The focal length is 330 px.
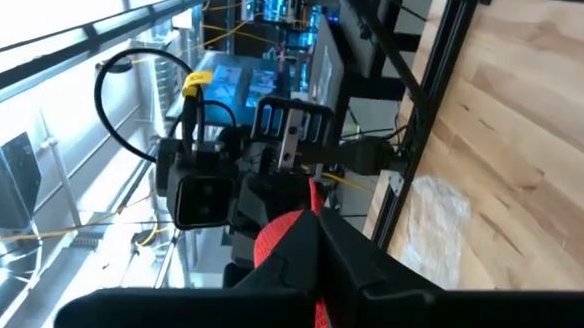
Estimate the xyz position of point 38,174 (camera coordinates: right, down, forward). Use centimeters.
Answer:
(-172.8, 7.2, 217.2)

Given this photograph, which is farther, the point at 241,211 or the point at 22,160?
the point at 22,160

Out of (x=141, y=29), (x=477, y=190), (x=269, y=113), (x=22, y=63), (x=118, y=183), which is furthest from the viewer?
(x=118, y=183)

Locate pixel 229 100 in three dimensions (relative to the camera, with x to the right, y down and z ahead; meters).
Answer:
(-0.234, -0.240, 1.226)

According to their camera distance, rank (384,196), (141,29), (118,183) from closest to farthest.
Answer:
(384,196) < (141,29) < (118,183)

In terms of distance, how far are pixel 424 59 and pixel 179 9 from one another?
12.528 feet

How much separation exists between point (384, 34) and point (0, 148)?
2.230m

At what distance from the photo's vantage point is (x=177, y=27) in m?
4.800

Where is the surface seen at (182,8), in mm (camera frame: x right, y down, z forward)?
(-1323, -1888, 3920)

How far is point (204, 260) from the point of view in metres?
5.096

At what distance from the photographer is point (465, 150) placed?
22.81 inches

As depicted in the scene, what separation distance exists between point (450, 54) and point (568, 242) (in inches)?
15.54

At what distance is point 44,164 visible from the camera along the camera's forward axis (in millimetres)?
2880

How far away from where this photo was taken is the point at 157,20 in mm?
3227

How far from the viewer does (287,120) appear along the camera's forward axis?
234mm

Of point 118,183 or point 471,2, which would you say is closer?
point 471,2

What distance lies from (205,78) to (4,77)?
1.684 metres

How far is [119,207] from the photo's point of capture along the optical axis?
3.879m

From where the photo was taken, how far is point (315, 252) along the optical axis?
0.073 metres

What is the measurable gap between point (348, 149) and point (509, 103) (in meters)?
0.316

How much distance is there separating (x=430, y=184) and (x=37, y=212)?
340.6cm

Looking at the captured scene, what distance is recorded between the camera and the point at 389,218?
0.852 metres
